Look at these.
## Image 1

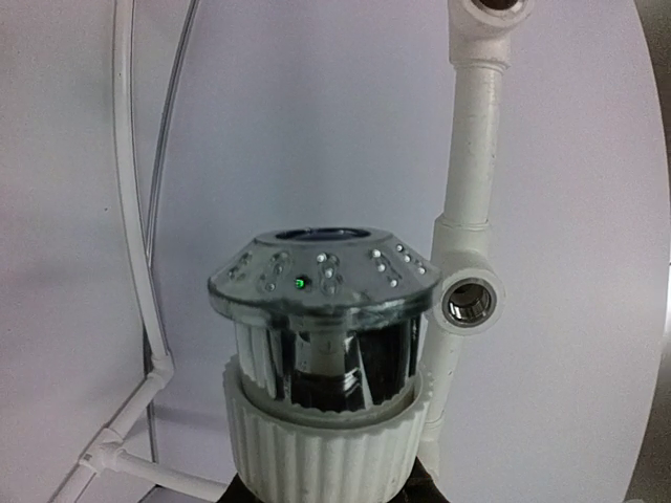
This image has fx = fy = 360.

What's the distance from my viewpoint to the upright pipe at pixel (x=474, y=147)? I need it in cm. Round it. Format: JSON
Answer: {"estimate_cm": 18}
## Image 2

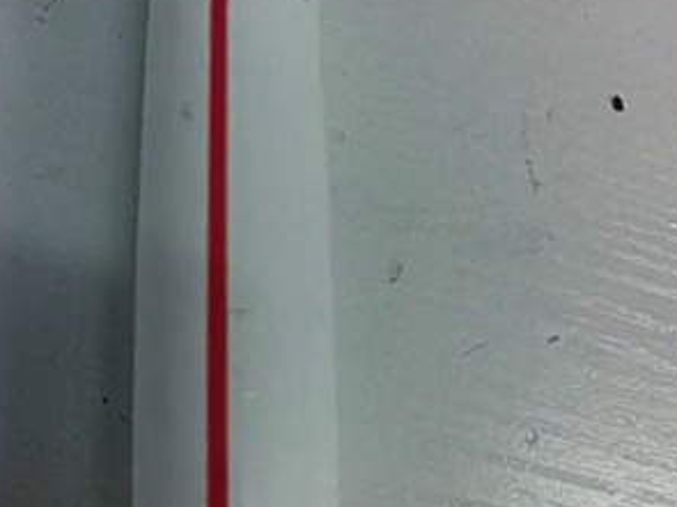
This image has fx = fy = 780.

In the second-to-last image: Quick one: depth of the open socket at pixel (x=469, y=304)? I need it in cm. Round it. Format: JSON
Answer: {"estimate_cm": 18}
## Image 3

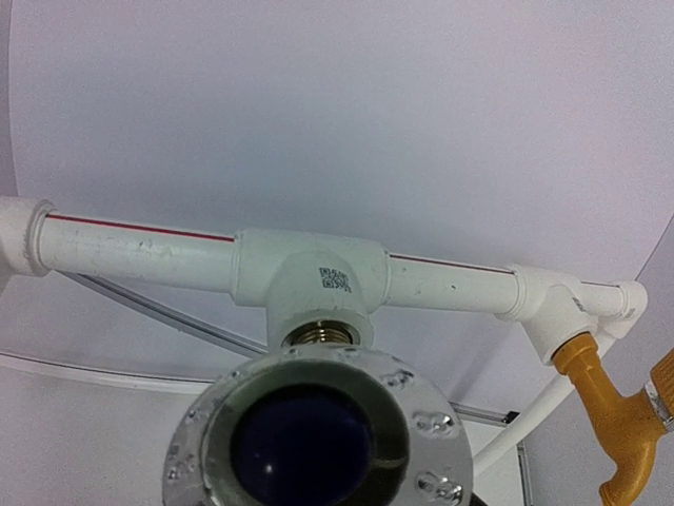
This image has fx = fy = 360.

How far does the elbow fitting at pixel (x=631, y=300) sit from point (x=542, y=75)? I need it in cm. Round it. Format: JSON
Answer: {"estimate_cm": 28}
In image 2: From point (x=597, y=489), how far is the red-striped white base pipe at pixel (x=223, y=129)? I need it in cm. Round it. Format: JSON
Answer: {"estimate_cm": 7}
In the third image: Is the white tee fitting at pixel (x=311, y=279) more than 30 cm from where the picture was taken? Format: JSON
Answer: {"estimate": false}
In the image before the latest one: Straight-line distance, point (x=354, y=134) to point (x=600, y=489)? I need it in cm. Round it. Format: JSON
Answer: {"estimate_cm": 6}
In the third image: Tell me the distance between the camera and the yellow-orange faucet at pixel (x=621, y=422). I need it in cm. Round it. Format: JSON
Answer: {"estimate_cm": 13}
